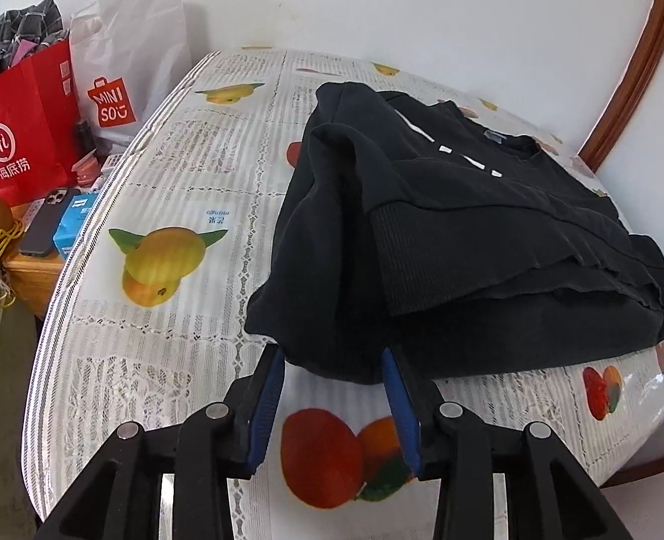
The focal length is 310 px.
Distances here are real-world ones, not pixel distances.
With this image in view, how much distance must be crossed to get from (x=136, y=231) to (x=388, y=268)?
0.161 metres

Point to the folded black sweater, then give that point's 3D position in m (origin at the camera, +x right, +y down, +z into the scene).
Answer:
[463, 247], at (0.071, -0.012, 0.154)

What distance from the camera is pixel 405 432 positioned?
0.256ft

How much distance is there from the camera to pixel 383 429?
139 millimetres

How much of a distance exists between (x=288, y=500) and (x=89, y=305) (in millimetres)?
151

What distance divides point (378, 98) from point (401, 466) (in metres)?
0.302

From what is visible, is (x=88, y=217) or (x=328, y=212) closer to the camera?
(x=328, y=212)

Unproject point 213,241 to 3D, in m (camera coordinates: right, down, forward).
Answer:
(-0.075, -0.018, 0.183)

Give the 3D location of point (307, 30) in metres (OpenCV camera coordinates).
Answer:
(-0.044, -0.431, 0.426)

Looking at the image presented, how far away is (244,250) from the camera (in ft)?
0.603

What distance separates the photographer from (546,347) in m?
0.171

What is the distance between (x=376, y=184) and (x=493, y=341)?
0.375ft

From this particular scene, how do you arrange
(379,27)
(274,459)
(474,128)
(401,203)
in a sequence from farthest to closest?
(379,27) > (474,128) > (401,203) > (274,459)

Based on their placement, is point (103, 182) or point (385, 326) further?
point (103, 182)

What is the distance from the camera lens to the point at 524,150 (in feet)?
1.264

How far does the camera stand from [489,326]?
16.3cm

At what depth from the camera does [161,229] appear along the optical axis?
179 mm

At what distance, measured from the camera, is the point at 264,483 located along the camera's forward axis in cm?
11.2
